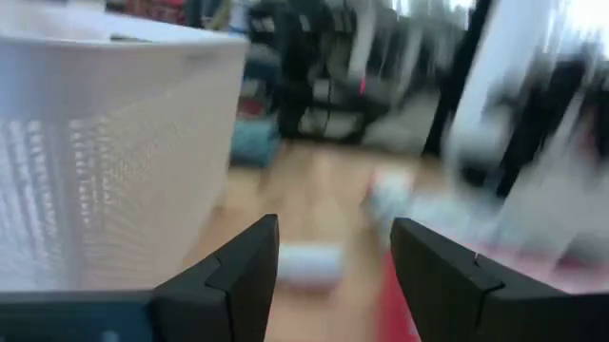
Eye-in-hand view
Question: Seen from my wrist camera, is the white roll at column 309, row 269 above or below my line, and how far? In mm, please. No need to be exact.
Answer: It's 140 millimeters down.

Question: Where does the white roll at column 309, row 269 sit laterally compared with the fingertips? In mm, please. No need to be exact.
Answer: For the white roll at column 309, row 269: 8 millimeters to the left.

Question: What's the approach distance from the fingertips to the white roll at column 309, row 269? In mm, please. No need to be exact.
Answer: Looks like 162 millimeters.

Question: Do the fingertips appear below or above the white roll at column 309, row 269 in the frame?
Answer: In the frame, the fingertips are above the white roll at column 309, row 269.

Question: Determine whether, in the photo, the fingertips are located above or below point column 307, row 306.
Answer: The fingertips appear above point column 307, row 306 in the photo.

